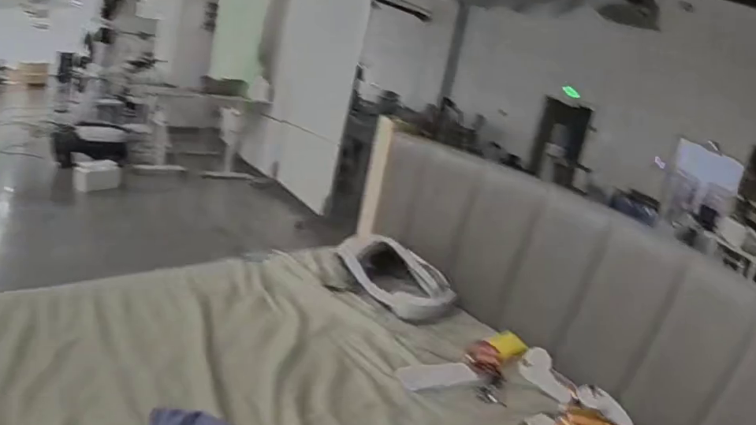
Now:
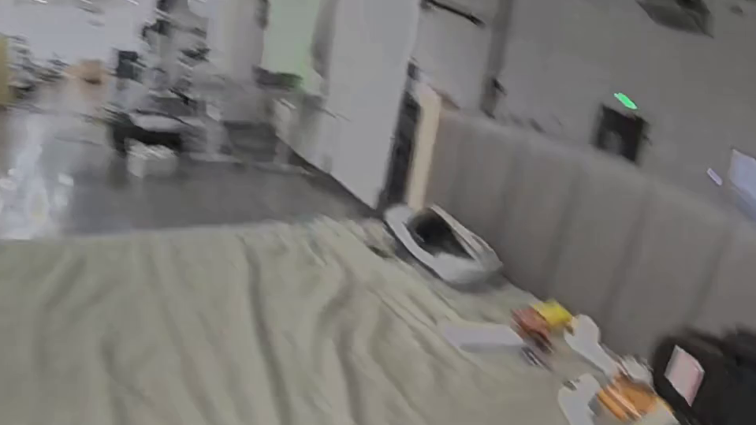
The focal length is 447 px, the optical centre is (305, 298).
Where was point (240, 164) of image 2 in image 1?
[184, 172]
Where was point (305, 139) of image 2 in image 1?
[251, 144]
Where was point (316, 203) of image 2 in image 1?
[262, 212]
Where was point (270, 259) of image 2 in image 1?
[224, 308]
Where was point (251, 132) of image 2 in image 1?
[197, 137]
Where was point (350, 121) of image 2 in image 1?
[297, 126]
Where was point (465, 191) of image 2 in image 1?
[419, 218]
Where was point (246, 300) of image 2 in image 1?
[203, 360]
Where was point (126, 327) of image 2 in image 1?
[86, 403]
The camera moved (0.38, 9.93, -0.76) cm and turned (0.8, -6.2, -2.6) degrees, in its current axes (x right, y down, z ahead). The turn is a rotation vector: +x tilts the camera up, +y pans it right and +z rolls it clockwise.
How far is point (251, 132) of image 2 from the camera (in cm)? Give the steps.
Match in image 1: (197, 137)
Lens distortion: too large to triangulate
Depth by eye ≈ 492.6 cm
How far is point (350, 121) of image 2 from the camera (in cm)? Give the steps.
Match in image 1: (297, 126)
Lens distortion: too large to triangulate
Depth by eye ≈ 326.0 cm
